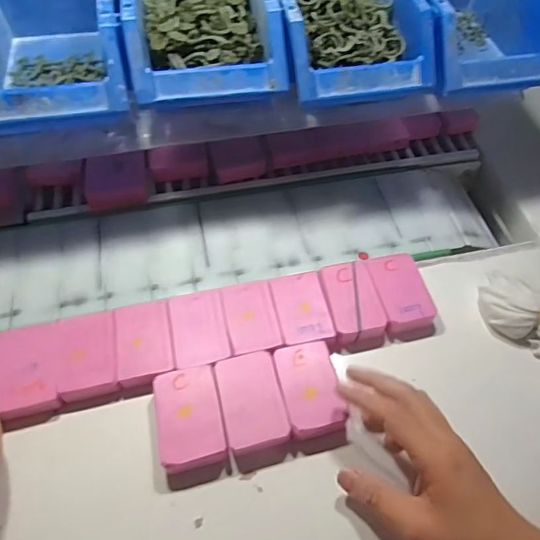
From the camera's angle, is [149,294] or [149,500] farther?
[149,294]

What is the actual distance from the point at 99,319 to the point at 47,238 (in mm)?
120

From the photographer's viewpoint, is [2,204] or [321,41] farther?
[2,204]

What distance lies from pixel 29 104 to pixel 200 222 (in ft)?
0.57

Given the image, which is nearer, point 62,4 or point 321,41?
point 321,41

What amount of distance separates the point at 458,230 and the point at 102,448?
0.38 metres

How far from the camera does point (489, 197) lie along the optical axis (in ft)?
1.80

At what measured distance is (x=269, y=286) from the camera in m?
0.44

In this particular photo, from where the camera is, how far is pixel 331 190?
518 mm

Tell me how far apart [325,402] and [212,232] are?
8.12 inches

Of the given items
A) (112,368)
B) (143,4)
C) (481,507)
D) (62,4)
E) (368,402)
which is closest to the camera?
(481,507)

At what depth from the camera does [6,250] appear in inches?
19.05

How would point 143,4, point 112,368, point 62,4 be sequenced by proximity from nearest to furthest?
1. point 112,368
2. point 143,4
3. point 62,4

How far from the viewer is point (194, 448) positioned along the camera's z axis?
36.0cm

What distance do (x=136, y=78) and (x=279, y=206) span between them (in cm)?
18.3

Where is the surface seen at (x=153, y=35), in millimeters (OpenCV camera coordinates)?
(-98, -199, 429)

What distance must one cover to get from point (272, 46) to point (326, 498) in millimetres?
351

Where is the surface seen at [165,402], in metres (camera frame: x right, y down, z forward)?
(-0.076, 0.098, 0.380)

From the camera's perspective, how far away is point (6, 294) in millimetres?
455

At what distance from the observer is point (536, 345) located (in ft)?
1.36

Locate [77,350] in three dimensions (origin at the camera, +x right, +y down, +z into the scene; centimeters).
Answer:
(-15.0, 6.3, 41.0)

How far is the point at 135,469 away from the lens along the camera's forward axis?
1.233ft

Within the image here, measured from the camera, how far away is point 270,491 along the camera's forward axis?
36.1 centimetres
